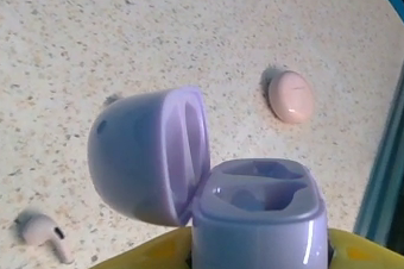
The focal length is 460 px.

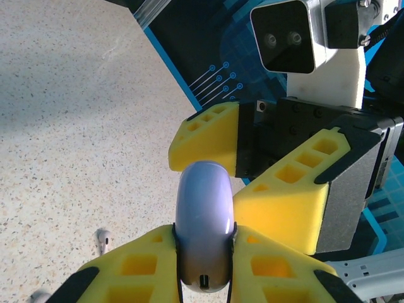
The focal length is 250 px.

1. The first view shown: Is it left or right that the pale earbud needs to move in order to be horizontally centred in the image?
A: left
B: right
B
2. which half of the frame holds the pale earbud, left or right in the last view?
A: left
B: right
A
